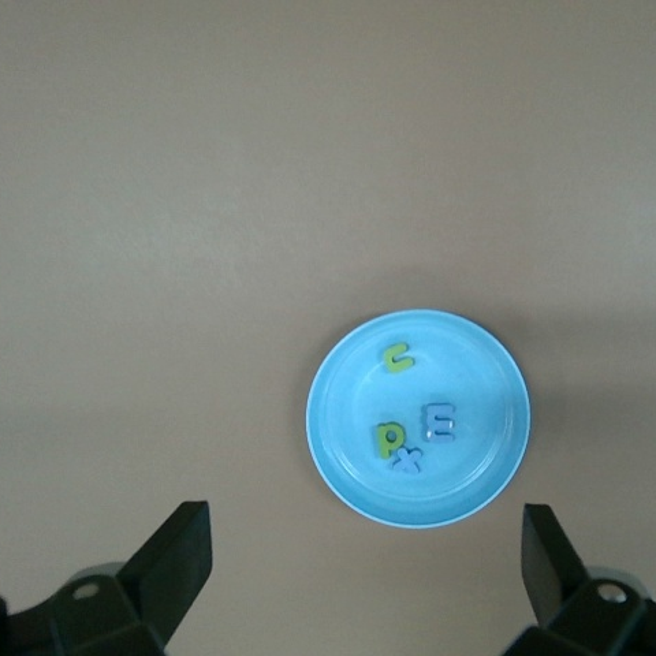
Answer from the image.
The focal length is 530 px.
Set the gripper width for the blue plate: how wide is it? roughly 19.9 centimetres
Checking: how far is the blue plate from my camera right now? roughly 49.1 centimetres
